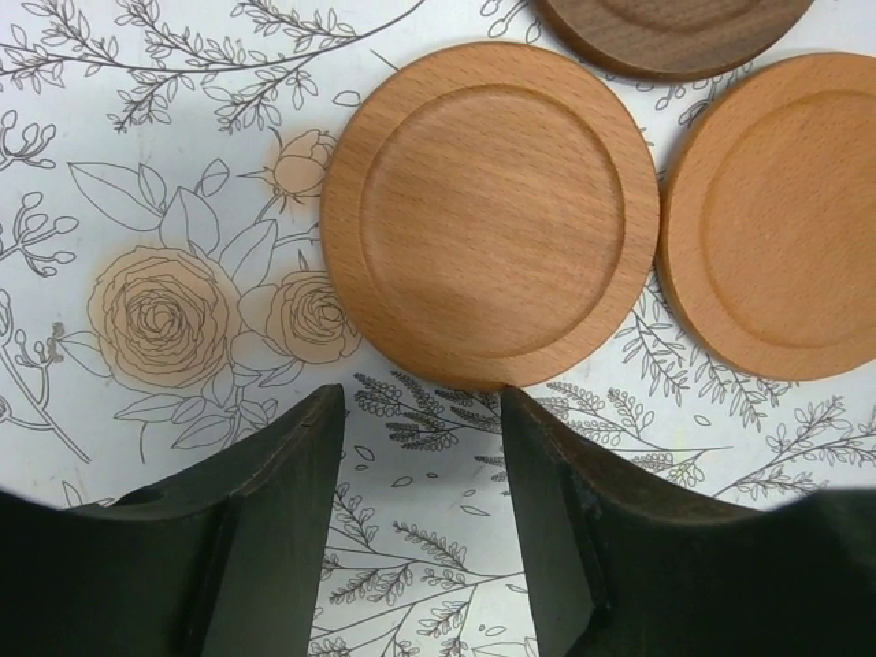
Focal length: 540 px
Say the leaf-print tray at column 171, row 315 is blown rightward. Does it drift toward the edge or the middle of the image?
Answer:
The middle.
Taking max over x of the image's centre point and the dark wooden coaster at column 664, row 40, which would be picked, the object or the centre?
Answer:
The object.
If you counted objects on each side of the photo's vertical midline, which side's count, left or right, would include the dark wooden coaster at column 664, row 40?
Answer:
Right.
